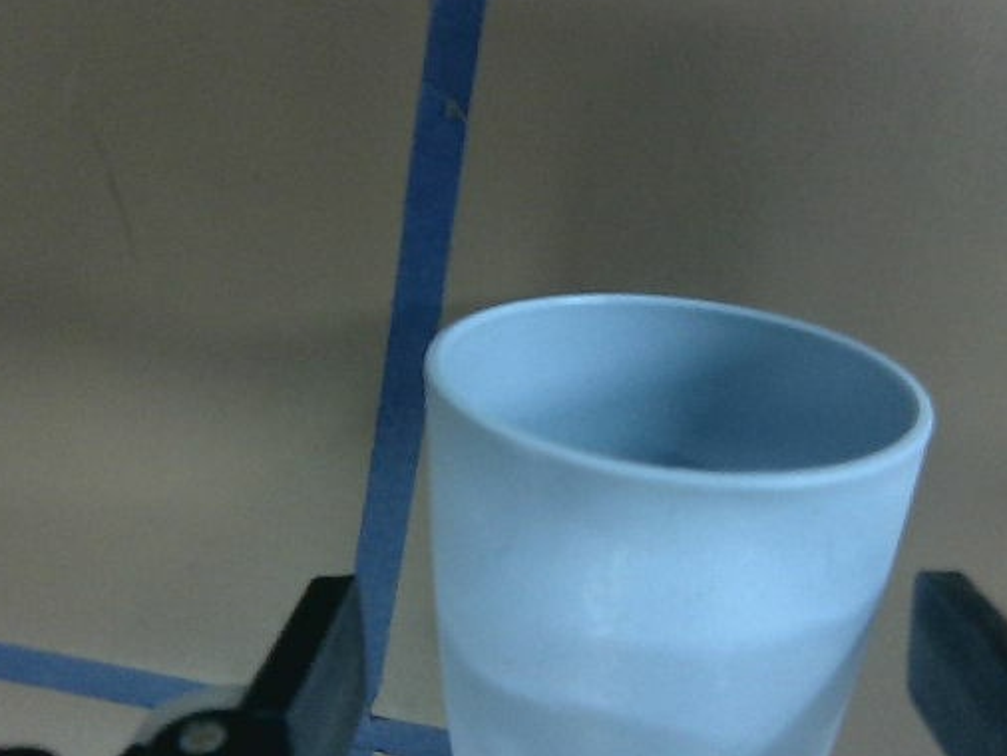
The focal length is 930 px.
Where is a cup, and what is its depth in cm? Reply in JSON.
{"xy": [675, 480], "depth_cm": 12.3}
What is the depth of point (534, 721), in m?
0.14
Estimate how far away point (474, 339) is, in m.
0.17
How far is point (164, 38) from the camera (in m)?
0.18
